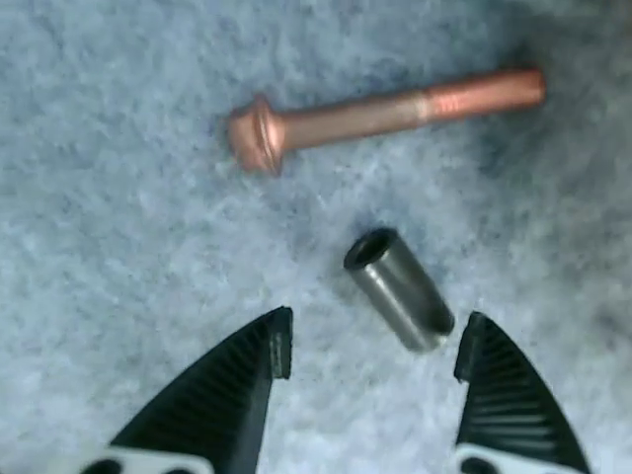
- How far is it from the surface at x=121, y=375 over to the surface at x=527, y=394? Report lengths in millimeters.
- approximately 134mm
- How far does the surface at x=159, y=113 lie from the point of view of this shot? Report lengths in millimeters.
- approximately 119mm
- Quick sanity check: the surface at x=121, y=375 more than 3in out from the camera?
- yes
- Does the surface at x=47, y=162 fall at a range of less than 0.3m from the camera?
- yes
